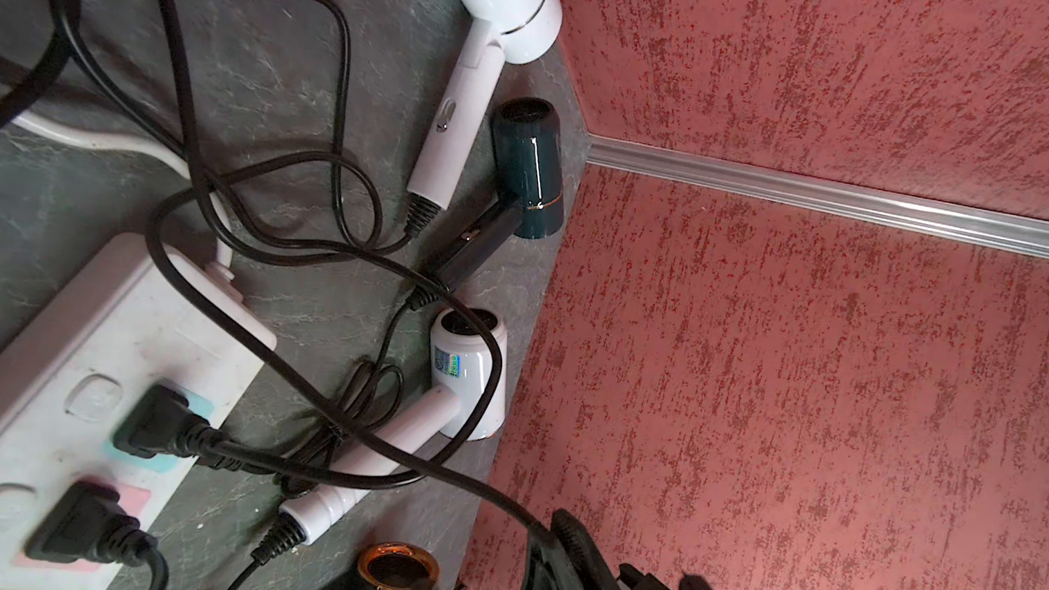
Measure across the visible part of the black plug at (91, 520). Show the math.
Actual size ≈ 2.9 cm
Edge pixels: (90, 560), (92, 483)
Apparent size = √((92 - 90)² + (560 - 483)²) = 77 px
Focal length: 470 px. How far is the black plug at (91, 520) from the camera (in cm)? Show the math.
Depth = focal length × actual size / apparent size = 470 × 2.9 / 77 = 17.7 cm
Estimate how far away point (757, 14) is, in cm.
44.5
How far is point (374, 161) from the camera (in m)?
0.33
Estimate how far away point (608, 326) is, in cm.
77.8
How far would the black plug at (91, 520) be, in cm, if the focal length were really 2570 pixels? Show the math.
Depth = focal length × actual size / apparent size = 2570 × 2.9 / 77 = 96.8 cm
